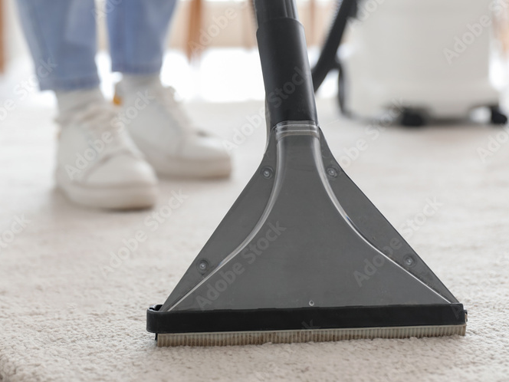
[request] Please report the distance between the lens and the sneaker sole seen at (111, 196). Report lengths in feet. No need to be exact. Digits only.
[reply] 5
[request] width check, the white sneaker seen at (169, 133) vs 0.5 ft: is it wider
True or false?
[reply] false
